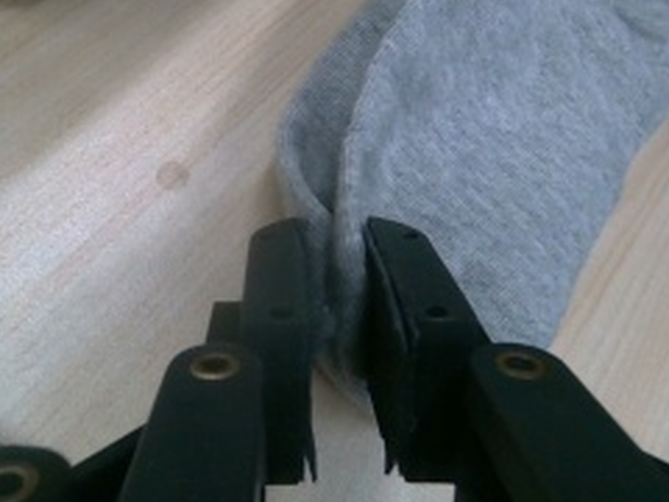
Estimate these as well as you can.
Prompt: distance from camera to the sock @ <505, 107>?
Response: Roughly 144 mm.

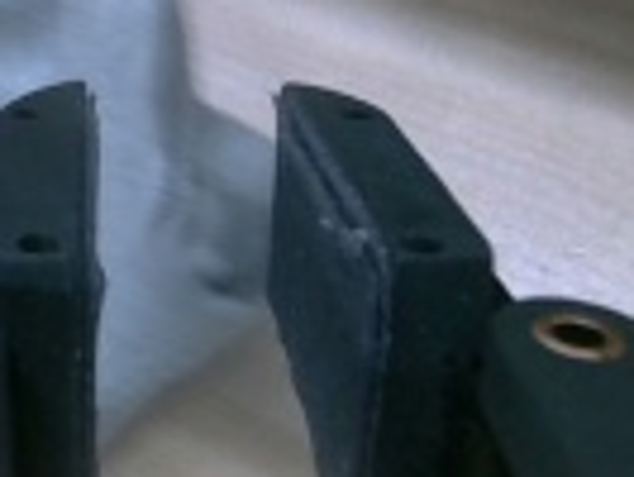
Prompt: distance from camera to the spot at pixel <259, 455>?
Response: Roughly 151 mm.

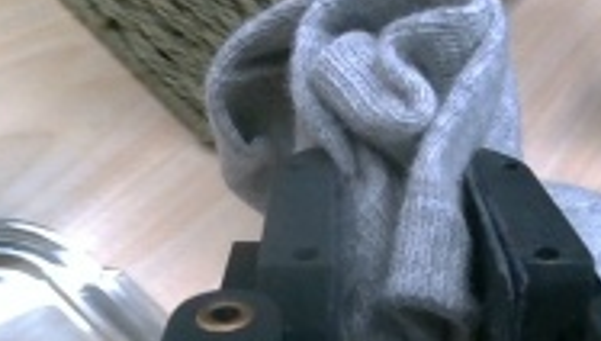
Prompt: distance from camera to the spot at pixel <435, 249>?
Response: Roughly 78 mm.

